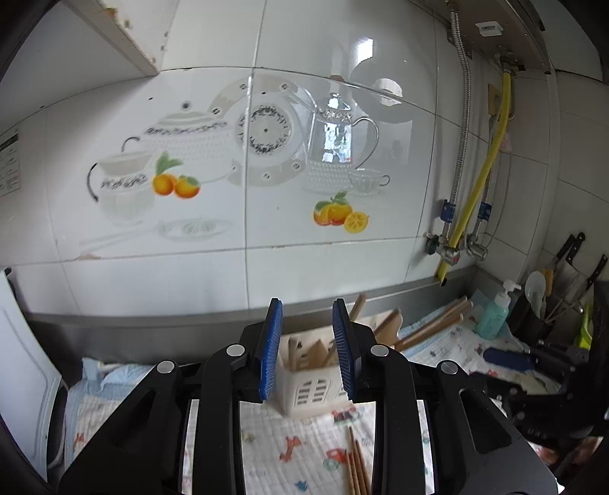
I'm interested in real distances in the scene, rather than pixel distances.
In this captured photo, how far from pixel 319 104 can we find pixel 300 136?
0.176 ft

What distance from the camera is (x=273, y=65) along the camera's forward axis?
0.771ft

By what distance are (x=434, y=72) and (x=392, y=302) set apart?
47.5 cm

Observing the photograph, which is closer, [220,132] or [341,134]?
[220,132]

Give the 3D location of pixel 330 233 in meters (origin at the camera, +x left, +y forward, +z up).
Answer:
(-0.037, 0.365, 0.020)

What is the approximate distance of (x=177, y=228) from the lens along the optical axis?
0.279m

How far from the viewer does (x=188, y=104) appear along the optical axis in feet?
0.725

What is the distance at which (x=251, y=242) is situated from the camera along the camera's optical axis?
32.7 cm

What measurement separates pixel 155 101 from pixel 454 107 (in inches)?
20.51

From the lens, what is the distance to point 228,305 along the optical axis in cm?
35.4

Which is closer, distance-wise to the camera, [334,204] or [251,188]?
[251,188]

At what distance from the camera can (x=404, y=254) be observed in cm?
44.8

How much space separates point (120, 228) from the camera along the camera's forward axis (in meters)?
0.245

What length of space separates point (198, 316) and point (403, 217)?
39.5cm

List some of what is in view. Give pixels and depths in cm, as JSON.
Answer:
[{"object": "white slotted utensil basket", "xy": [312, 388], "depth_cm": 26.0}, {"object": "yellow hose", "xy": [476, 198], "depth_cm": 40.0}]

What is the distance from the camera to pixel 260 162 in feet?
0.938

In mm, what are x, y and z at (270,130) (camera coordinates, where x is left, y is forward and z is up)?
(47, 272, 149)

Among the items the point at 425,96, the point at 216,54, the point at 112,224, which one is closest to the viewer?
the point at 216,54
